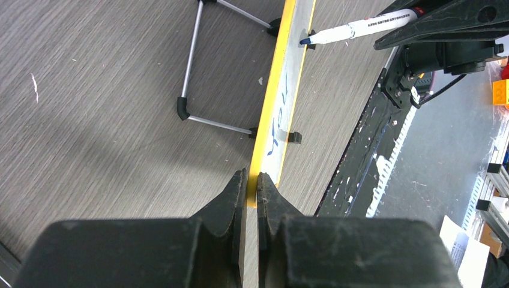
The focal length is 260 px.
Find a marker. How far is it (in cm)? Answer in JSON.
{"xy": [393, 20], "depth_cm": 16.7}
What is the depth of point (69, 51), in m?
0.24
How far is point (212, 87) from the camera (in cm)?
31.7
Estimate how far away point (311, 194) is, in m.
0.40
